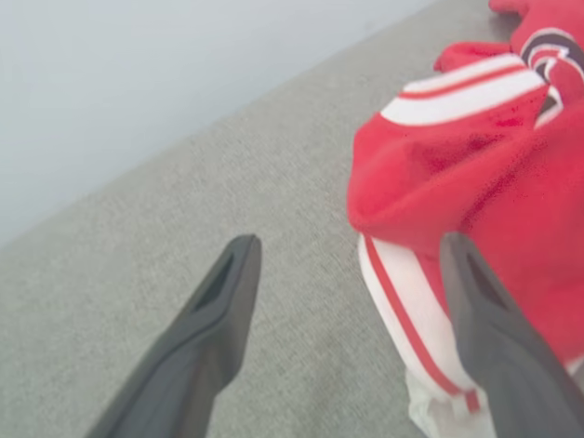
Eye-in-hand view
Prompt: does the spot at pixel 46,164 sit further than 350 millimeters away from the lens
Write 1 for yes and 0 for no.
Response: 1

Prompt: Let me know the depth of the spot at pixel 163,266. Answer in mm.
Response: About 260 millimeters.

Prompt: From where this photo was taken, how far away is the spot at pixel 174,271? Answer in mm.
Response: It's 253 millimeters away.

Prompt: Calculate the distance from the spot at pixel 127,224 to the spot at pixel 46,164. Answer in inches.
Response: Looks like 10.1 inches.

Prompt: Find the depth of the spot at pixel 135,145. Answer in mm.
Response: Depth: 530 millimeters.

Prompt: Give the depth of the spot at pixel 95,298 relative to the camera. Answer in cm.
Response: About 26.0 centimeters from the camera.

